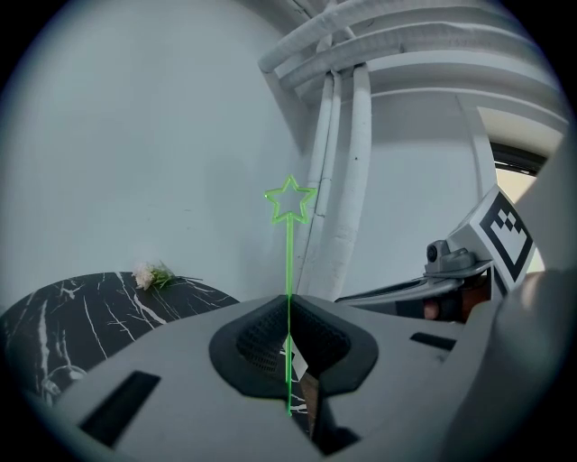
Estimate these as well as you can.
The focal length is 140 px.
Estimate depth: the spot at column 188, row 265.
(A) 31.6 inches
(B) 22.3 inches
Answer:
(B) 22.3 inches
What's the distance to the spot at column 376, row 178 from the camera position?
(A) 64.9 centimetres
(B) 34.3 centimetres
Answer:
(A) 64.9 centimetres
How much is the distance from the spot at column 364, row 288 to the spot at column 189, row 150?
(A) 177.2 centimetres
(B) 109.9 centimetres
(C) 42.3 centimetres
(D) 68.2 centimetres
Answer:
(B) 109.9 centimetres
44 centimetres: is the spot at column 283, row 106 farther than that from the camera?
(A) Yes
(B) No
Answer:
(A) Yes
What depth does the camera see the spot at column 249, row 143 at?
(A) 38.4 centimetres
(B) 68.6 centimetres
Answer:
(B) 68.6 centimetres
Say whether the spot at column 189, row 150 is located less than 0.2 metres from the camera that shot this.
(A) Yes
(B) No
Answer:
(B) No
